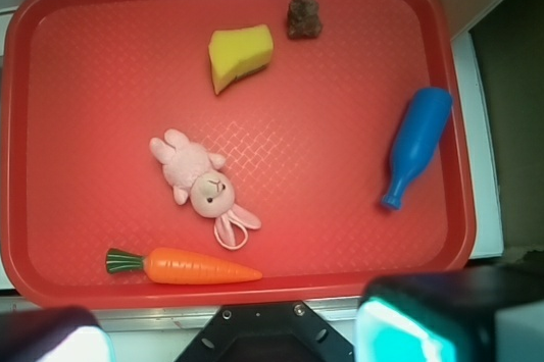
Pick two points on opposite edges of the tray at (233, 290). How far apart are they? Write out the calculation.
Physical size ≈ 44.5 cm
Edges: (0, 148), (461, 123)
Size in pixels = √((461 − 0)² + (148 − 123)²) = 462 px
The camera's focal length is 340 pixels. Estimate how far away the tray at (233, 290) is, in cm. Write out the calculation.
Distance = focal length × physical size ÷ size in pixels = 340 × 44.5 ÷ 462 = 32.7 cm
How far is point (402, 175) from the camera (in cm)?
30.8
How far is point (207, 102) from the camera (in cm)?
33.3
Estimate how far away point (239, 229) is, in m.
0.32
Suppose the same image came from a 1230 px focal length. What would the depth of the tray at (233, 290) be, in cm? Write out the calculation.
Distance = focal length × physical size ÷ size in pixels = 1230 × 44.5 ÷ 462 = 118.5 cm
